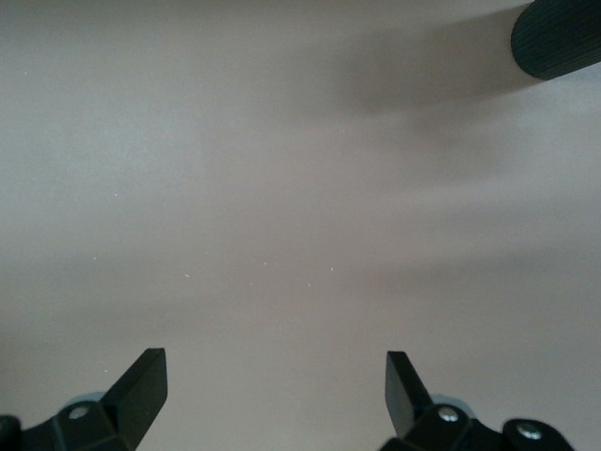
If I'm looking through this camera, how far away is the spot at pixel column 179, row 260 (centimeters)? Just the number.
51.8

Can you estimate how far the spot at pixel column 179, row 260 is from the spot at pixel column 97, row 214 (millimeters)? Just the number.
128

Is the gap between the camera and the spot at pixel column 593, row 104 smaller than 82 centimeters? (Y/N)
Y

